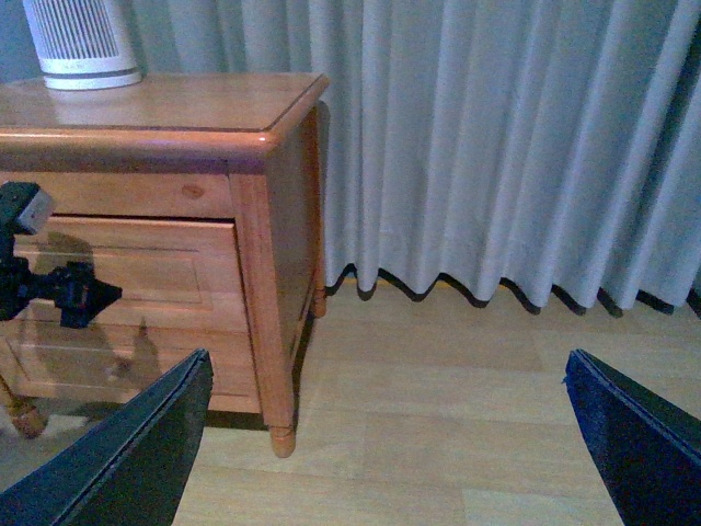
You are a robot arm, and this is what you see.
**Question:** From the camera, how far is the nightstand seen at (x=252, y=218) (inches)? Roughly is fine.
**Answer:** 18 inches or so.

**Question:** Check the photo: how much farther is the spot at (x=596, y=317) than the spot at (x=171, y=180) (inches)? Roughly is fine.
**Answer:** 22 inches behind.

**Question:** Work out which of the spot at (x=682, y=276) and the spot at (x=266, y=475) is closer to the camera.
**Answer:** The spot at (x=266, y=475) is nearer the lens.

**Question:** Tell me the distance from the viewpoint to the spot at (x=402, y=452). [inches] Roughly is fine.
**Answer:** I'd say 27 inches.

**Question:** Find the depth of the spot at (x=437, y=270). [inches] Roughly is fine.
**Answer:** 41 inches.

**Question:** Distance from the nightstand seen at (x=252, y=218) to the spot at (x=682, y=276) (inches)? Roughly is fine.
**Answer:** Close to 38 inches.

**Question:** How far is the spot at (x=596, y=317) away from the spot at (x=266, y=475) (inches)? Roughly is fine.
**Answer:** It's about 32 inches.

